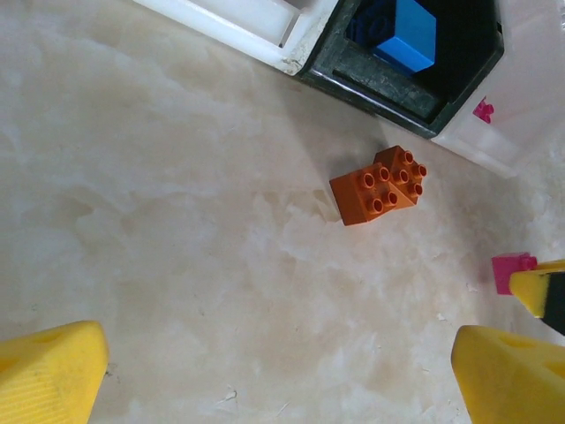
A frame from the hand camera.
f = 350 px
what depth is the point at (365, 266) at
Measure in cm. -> 22.8 cm
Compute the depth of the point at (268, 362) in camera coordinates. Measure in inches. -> 7.0 in
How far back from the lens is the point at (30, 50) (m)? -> 0.141 m
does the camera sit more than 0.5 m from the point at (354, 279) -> Nope
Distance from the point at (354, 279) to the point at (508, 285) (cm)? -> 17.0 cm
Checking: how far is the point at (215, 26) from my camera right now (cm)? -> 15.6 cm
